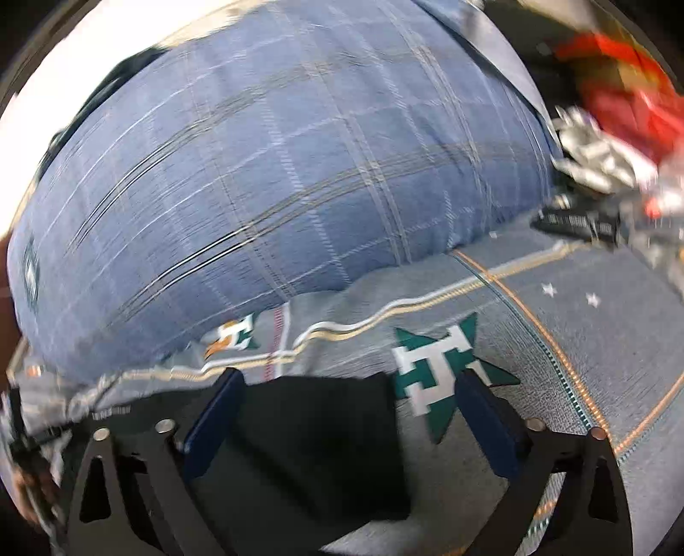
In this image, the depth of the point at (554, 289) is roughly 19 centimetres.
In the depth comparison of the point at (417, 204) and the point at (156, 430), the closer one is the point at (156, 430).
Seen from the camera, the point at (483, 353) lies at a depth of 17 centimetres.
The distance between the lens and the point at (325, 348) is 22 centimetres.
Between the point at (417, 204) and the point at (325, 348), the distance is 19 centimetres.
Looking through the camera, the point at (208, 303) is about 31 centimetres away.
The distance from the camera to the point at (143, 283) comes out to 28 centimetres.
